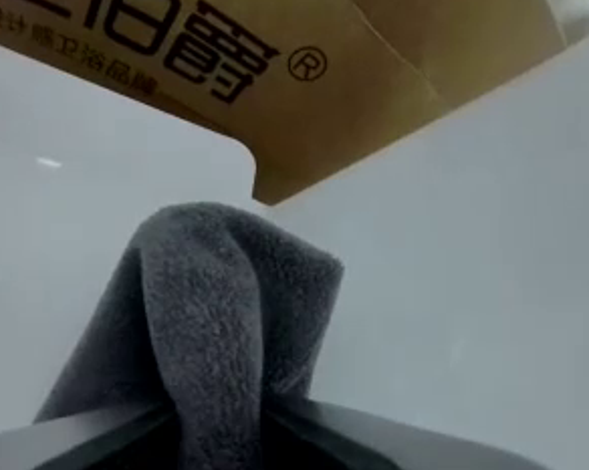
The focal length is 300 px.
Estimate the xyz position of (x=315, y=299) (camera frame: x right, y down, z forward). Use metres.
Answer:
(0.008, 0.024, 0.113)

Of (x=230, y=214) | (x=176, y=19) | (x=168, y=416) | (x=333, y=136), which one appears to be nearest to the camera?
(x=168, y=416)

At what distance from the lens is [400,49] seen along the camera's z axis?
23.5 cm

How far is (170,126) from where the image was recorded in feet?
0.548

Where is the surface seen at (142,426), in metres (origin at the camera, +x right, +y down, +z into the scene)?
(-0.039, 0.053, 0.067)

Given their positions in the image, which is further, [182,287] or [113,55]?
[113,55]

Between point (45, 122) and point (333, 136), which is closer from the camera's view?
point (45, 122)

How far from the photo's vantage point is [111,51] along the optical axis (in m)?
0.217

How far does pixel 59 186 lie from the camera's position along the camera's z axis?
127 mm

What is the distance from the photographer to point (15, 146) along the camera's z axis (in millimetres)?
114

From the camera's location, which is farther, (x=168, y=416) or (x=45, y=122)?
(x=45, y=122)

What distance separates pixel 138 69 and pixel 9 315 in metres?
0.238

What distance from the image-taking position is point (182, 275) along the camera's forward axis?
91 mm

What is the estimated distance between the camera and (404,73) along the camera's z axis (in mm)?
255

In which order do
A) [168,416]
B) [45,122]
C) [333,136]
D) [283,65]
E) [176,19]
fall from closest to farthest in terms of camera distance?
[168,416]
[45,122]
[176,19]
[283,65]
[333,136]

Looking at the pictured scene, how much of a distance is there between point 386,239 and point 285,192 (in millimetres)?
265

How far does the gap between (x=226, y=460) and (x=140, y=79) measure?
30.2 centimetres

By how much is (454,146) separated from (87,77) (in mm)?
310

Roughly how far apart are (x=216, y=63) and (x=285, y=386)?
0.255 meters

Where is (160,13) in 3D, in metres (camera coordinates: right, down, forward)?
(-0.096, -0.180, 0.197)

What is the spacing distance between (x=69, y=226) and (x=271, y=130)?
0.759 feet

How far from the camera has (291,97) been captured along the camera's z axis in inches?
10.95

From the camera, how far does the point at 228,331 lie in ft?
0.299
